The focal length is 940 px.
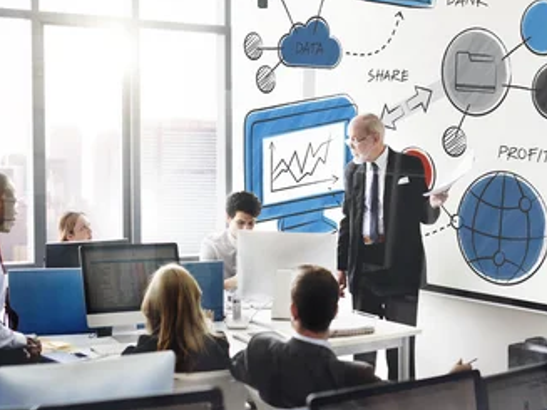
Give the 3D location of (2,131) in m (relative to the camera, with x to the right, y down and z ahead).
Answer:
(-1.90, -0.52, 6.61)

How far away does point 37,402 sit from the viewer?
1710 millimetres

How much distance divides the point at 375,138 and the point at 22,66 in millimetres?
2729

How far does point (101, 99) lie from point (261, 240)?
287 cm

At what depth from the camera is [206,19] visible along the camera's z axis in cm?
729

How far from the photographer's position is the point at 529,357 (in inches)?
95.7

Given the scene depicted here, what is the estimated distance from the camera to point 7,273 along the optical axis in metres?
4.17

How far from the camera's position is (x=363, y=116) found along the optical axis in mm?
5568

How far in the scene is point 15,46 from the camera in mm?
6636

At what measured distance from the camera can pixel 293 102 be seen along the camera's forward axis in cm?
642

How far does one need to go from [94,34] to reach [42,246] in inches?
62.4

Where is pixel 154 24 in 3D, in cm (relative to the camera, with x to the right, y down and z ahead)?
(-89, -134, 707)

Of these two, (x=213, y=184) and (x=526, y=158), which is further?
(x=213, y=184)

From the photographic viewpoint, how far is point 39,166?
6.69m

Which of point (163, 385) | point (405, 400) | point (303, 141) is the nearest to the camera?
point (405, 400)

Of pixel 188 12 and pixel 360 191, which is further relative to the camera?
pixel 188 12

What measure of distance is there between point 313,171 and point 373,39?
3.48 feet

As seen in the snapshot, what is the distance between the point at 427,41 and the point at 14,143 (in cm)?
308

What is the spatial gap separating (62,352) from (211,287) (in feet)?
2.99

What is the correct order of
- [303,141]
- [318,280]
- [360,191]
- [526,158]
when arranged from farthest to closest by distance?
[303,141] > [360,191] > [526,158] > [318,280]

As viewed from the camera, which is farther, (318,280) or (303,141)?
(303,141)

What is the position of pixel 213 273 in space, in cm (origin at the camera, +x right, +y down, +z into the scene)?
(-29, 34, 460)

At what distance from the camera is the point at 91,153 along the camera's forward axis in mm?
6934
